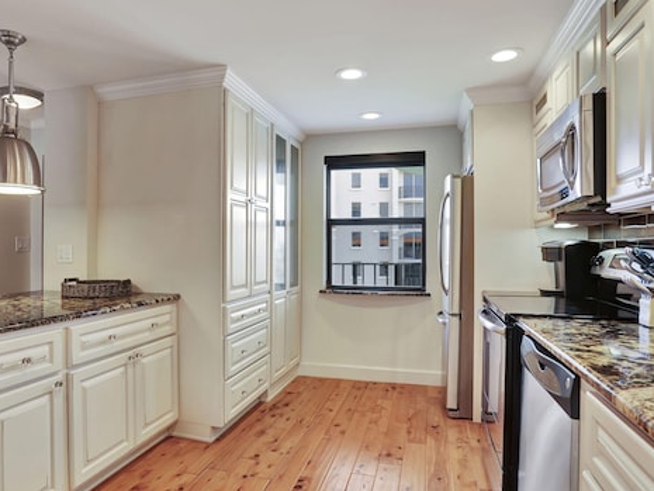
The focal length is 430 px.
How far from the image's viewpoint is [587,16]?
1.94 metres

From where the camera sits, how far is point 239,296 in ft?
9.48

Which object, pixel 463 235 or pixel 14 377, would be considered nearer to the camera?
pixel 14 377

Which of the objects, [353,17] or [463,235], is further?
[463,235]

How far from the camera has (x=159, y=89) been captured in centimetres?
276

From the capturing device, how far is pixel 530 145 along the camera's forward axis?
2969mm

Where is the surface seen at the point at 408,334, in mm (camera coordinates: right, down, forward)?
(734, 806, 3927)

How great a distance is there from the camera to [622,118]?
5.13 ft

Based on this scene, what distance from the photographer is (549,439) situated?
1.40m

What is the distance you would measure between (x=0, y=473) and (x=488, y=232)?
115 inches

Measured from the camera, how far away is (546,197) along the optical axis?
220 centimetres

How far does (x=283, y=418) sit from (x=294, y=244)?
1.55 meters

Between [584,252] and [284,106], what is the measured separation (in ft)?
7.41

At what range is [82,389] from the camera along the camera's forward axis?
1973 mm

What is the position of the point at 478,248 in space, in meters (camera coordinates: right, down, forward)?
(1.05, 0.02, 3.04)

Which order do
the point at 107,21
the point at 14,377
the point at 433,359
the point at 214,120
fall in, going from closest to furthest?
1. the point at 14,377
2. the point at 107,21
3. the point at 214,120
4. the point at 433,359

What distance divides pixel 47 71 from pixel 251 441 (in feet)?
8.58

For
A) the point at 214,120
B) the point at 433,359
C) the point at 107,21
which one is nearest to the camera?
the point at 107,21

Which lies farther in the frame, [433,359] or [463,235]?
[433,359]

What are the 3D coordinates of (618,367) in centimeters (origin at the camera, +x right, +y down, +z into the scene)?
(73, 31, 111)

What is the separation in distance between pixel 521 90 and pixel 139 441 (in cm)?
321

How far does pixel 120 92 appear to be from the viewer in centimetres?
281

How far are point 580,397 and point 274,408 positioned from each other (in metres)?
2.49
